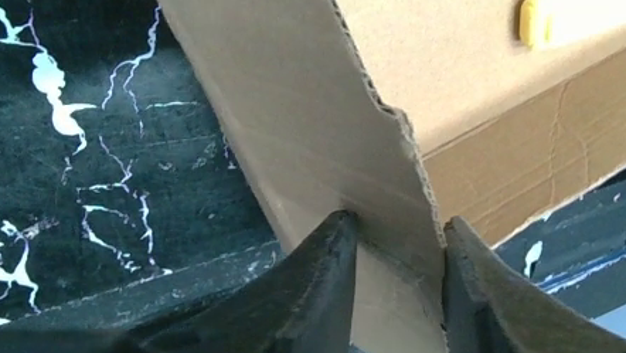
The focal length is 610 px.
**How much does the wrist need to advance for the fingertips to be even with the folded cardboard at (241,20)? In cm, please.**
about 2.0 centimetres

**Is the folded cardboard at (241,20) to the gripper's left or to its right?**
left

